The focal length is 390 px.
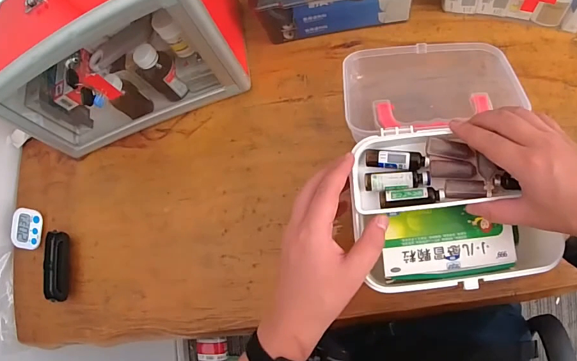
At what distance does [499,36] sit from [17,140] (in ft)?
2.912

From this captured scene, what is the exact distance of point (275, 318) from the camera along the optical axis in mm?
352

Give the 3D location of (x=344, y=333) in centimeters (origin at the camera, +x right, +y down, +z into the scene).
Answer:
(8.0, 23.4, 56.5)

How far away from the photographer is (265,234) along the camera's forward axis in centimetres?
50.2

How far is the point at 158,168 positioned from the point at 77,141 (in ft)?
0.621

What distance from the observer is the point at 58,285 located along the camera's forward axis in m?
0.542

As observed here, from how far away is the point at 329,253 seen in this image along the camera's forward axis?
1.110 feet

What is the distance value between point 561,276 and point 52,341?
80.4 cm

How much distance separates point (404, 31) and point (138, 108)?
41.5 cm

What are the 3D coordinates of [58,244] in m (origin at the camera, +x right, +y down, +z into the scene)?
(-0.390, 0.096, 0.569)

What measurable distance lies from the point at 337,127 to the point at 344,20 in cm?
16.0

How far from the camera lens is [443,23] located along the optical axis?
1.732ft

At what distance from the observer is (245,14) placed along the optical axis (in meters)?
0.596

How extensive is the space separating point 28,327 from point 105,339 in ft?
0.681

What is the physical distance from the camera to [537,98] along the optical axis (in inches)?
18.40

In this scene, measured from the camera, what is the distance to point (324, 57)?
550 mm

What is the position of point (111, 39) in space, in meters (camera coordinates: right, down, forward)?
(-0.286, -0.220, 0.549)

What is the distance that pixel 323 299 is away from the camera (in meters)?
0.332
